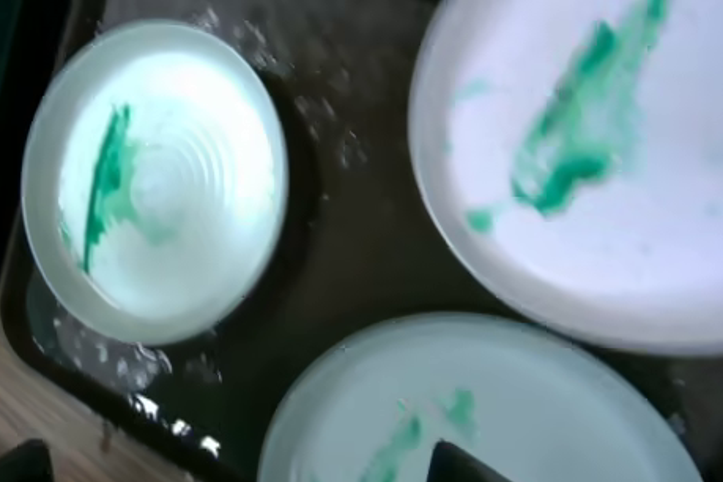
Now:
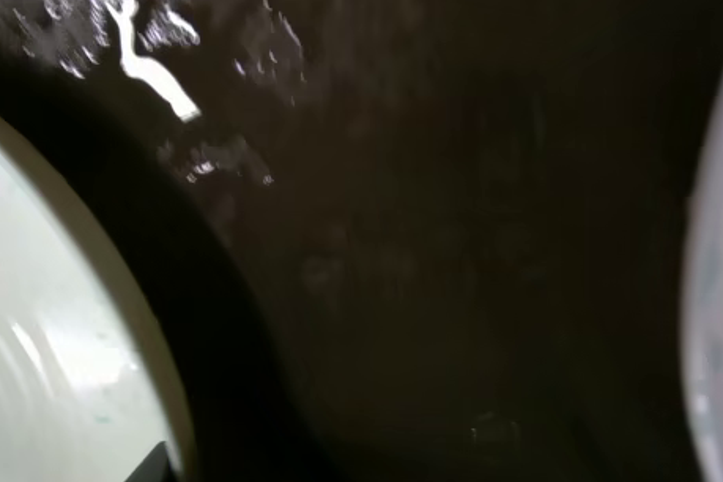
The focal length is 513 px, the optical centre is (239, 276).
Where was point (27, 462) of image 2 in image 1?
[208, 216]
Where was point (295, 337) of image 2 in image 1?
[327, 170]
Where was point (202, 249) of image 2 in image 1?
[304, 137]
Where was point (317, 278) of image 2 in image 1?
[339, 150]
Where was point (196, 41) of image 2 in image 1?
[320, 74]
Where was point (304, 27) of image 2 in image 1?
[352, 76]
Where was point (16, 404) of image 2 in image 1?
[214, 190]
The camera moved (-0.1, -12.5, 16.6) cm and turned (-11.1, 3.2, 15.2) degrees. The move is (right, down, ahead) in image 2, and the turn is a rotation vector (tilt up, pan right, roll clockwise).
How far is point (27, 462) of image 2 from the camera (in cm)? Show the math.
In image 1: (208, 216)
Lens distortion: small
Corrected for the turn = (208, 216) rotated by (11.1, -3.2, -15.2) degrees = (149, 127)
Parallax in y = 127 - 462 = -335 px
Pixels from centre = 127 - 276 = -149 px
Depth = (focal length · move down - pixels from centre · move ahead) / parallax = (513 · (-12.5) - (-149) · 16.6) / (-335) = (-6412.5 - (-2473.4)) / (-335) = -3939.1 / (-335) = 11.8 cm
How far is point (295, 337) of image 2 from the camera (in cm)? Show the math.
In image 1: (327, 170)
Lens distortion: small
Corrected for the turn = (327, 170) rotated by (11.1, -3.2, -15.2) degrees = (257, 46)
Parallax in y = 46 - 337 = -291 px
Pixels from centre = 46 - 276 = -230 px
Depth = (focal length · move down - pixels from centre · move ahead) / parallax = (513 · (-12.5) - (-230) · 16.6) / (-291) = (-6412.5 - (-3818)) / (-291) = -2594.5 / (-291) = 8.9 cm
